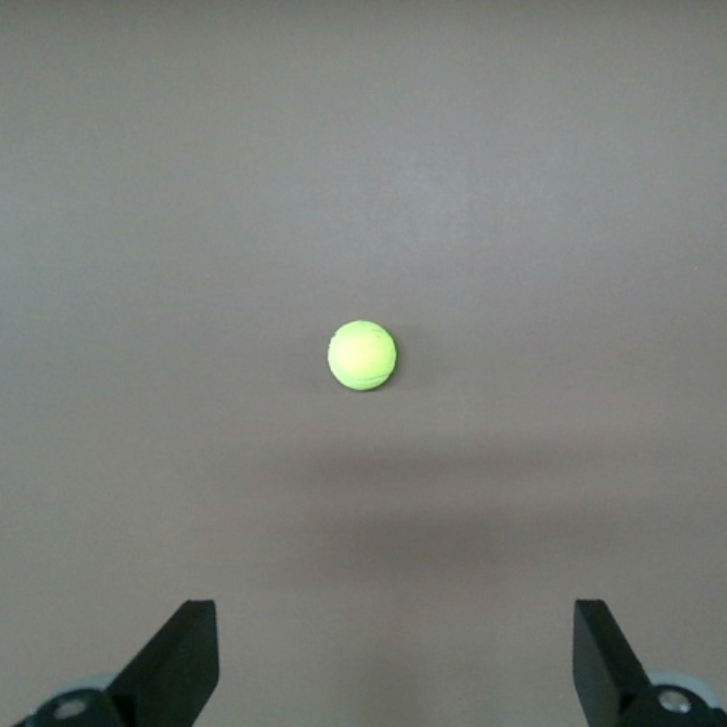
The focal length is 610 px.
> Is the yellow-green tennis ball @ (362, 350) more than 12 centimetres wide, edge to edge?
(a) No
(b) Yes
(a) No
